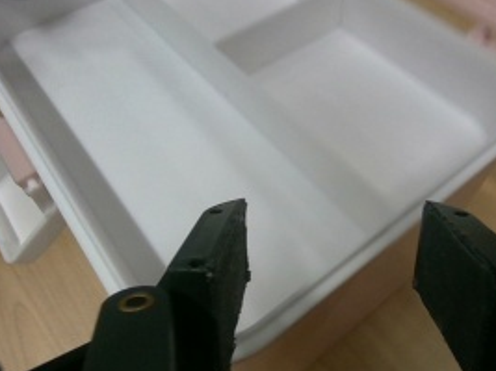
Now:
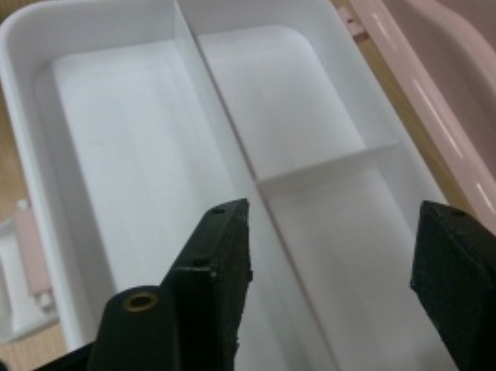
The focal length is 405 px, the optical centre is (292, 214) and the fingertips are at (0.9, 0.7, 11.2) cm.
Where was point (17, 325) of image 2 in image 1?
[22, 241]
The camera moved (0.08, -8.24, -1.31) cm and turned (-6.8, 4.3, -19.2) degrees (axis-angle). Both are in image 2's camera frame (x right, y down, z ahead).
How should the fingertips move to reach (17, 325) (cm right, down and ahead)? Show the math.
In image 1: (22, 241)
Lens distortion: small
With the camera's turn undone = (22, 241) rotated by (6.8, -4.3, 19.2) degrees = (-13, 92)
Parallax in y = 92 - 325 = -233 px
Pixels from centre = 92 - 214 = -122 px
Depth = (focal length · move down - pixels from centre · move ahead) / parallax = (405 · (-8.24) - (-122) · (-1.31)) / (-233) = (-3337.2 - 159.82) / (-233) = -3497.02 / (-233) = 15.0 cm
Right of the camera = (x - centre x) · depth / focal length = (17 - 292) · 15.0 / 405 = -10.2 cm
Down from the camera = (y - centre y) · depth / focal length = (325 - 214) · 15.0 / 405 = 4.1 cm
Offset = (right, down, depth) - fingertips = (-10.2, 4.1, 15.0) - (0.9, 0.7, 11.2) = (-11.1, 3.4, 3.8) cm
Is that point where the fingertips would close? no
